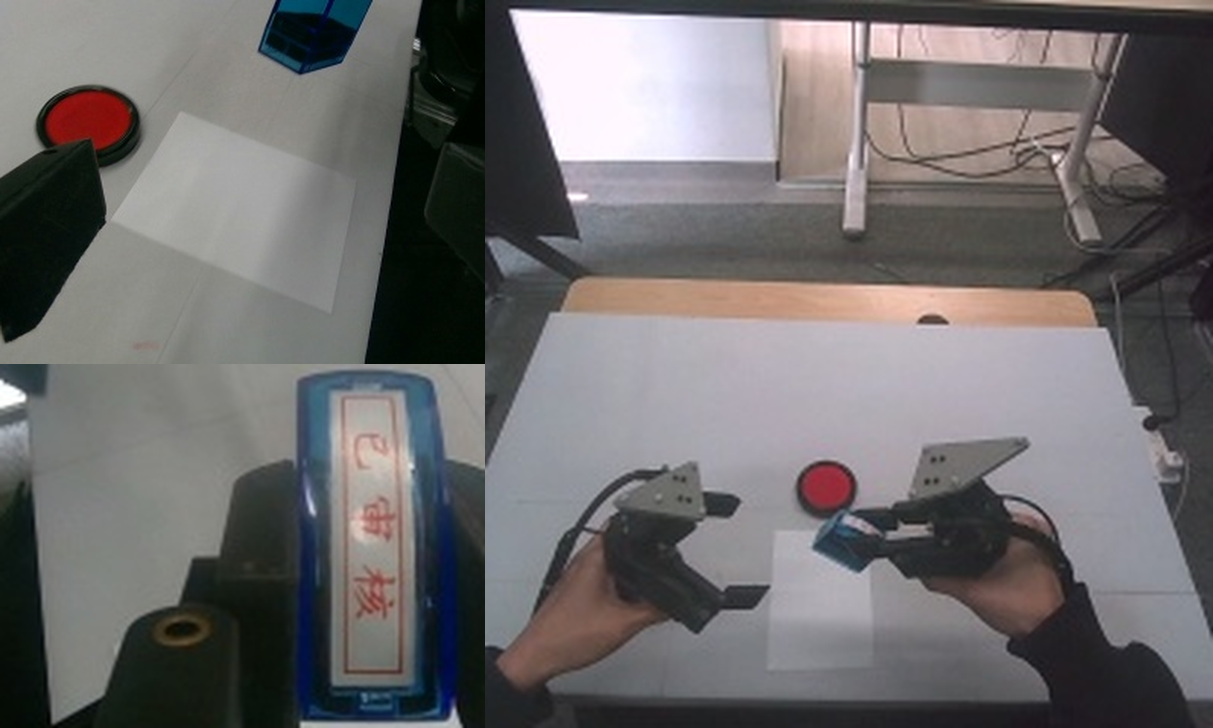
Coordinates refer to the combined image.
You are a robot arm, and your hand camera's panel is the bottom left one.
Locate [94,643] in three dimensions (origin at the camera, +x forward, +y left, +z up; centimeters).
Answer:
(27.3, 5.5, -3.6)

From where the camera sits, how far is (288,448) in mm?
309

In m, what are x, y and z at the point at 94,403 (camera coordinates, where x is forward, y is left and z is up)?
(0.343, 0.072, 0.070)

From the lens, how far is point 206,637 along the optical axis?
0.233 ft

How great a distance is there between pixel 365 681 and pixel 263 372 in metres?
0.271

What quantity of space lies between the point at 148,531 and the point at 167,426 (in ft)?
0.193

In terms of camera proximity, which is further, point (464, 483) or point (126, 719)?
point (464, 483)

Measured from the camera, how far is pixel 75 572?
292 mm

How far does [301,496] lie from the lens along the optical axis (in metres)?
0.091

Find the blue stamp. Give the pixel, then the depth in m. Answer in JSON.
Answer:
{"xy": [371, 563], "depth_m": 0.086}

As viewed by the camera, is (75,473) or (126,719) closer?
(126,719)

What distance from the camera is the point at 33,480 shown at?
32.4 cm

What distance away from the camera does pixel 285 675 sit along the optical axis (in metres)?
0.078

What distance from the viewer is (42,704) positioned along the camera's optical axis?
273mm

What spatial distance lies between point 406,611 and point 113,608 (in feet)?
0.681

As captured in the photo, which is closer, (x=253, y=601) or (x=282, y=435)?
(x=253, y=601)

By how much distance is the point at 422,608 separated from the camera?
0.085 m

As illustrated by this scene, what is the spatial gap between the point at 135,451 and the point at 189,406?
34 mm
